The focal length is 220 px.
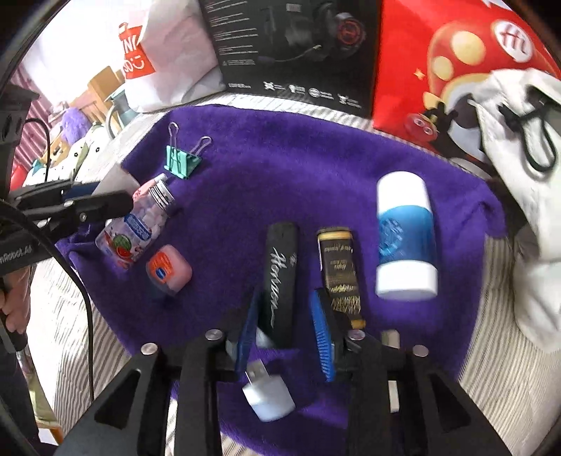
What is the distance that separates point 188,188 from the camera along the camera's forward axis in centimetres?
18.2

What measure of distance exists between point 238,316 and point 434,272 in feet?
0.328

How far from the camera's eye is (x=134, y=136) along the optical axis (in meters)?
0.274

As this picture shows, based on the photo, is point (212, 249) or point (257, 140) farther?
point (257, 140)

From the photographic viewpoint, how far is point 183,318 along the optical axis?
0.133 metres

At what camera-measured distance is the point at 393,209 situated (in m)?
0.110

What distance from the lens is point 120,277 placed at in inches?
6.02

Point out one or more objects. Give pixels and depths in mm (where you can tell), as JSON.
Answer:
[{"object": "clear candy bottle", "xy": [137, 225]}, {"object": "purple towel", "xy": [316, 168], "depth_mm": 168}, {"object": "green binder clip", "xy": [182, 160], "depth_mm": 177}, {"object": "white USB plug", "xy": [268, 395], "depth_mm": 88}, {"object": "black bar", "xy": [281, 277], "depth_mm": 124}]

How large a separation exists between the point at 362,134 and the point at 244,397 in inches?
7.65

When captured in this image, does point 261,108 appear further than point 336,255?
Yes

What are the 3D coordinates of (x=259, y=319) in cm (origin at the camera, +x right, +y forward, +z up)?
(-1.5, 11.7, -4.6)

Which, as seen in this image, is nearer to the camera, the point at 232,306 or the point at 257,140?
the point at 232,306

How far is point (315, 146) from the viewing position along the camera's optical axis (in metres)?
0.162

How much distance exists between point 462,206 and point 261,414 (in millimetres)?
182

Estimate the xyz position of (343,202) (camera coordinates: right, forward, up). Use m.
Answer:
(0.043, 0.152, 0.026)

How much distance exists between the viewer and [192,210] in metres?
0.171

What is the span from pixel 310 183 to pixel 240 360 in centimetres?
13.3

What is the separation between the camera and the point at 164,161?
20.6cm
